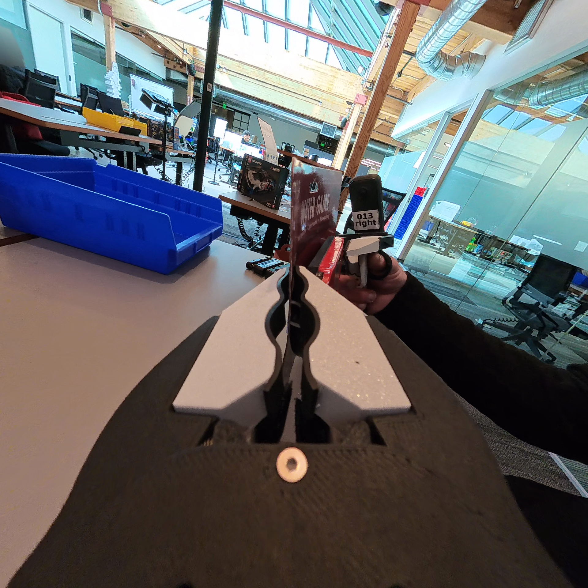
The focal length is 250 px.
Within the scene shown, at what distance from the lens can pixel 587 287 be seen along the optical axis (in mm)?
2432

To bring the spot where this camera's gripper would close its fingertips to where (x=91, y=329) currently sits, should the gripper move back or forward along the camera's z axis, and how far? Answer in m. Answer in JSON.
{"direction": "forward", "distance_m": 0.117}

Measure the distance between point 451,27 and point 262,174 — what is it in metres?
2.90

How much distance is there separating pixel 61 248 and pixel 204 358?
0.46 metres

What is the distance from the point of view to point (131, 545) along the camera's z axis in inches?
1.56

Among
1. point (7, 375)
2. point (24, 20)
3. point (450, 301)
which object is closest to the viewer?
point (7, 375)

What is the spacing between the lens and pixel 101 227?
1.214ft

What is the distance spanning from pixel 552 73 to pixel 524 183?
1842 millimetres

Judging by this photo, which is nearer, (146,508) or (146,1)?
(146,508)

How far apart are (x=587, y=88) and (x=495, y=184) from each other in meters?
1.48

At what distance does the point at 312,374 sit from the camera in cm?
7.2

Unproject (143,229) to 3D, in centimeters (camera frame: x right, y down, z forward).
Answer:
(-22.1, -9.5, 36.3)

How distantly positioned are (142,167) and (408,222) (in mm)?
4389

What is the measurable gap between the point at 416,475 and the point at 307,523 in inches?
0.89

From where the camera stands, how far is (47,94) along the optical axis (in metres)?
3.09

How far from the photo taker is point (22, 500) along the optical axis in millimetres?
148

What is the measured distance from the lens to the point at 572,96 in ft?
8.92

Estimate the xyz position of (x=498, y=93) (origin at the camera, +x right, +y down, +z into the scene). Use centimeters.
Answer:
(261.5, -256.8, 315.6)

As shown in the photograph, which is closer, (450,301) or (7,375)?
(7,375)

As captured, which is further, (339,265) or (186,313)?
(186,313)

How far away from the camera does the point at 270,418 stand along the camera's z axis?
233mm

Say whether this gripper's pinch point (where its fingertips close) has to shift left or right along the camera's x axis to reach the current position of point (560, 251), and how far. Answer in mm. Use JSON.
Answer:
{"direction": "right", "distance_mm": 1883}

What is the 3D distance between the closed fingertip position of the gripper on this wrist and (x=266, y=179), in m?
1.69

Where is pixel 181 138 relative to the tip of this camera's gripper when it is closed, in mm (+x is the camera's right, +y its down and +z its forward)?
(-1404, -1914, 2918)

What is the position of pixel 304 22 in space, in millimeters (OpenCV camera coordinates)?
(205, -5420, 4931)

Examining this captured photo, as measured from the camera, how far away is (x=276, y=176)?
159.1 centimetres

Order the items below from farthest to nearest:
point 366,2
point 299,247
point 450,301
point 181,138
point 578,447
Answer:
point 366,2 > point 450,301 > point 181,138 > point 578,447 > point 299,247
